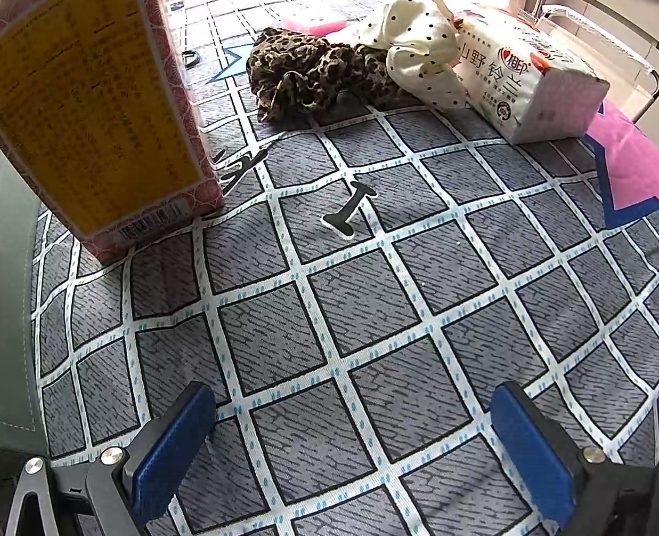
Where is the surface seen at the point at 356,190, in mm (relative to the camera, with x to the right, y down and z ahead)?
(13, -37, 155)

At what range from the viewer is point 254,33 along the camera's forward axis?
0.28m

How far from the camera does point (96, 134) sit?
0.09 meters

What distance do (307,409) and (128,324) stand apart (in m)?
0.08

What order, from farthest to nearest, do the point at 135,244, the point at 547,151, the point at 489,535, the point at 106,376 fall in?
the point at 547,151
the point at 135,244
the point at 106,376
the point at 489,535

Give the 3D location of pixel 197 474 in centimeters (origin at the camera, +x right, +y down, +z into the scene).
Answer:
(-4.9, 7.2, 9.3)

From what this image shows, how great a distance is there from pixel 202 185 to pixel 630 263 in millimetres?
234

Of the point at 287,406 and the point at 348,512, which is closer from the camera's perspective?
the point at 348,512

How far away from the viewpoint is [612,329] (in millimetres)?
111

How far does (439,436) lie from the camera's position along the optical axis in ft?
0.32

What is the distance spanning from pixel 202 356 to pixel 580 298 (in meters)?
0.17

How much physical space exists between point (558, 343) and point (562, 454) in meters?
0.07

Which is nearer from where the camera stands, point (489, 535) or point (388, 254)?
point (489, 535)

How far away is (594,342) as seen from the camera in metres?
0.11

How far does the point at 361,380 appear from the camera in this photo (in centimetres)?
11.2

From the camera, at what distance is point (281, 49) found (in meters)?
0.17

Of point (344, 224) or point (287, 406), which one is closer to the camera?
point (287, 406)

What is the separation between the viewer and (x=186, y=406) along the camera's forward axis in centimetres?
8.8

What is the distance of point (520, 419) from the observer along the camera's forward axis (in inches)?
3.04

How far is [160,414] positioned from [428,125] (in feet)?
0.67

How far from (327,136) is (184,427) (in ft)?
0.52

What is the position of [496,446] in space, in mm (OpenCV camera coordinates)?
(59, 62, 92)

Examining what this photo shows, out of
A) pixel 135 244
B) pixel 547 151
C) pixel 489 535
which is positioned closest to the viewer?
pixel 489 535
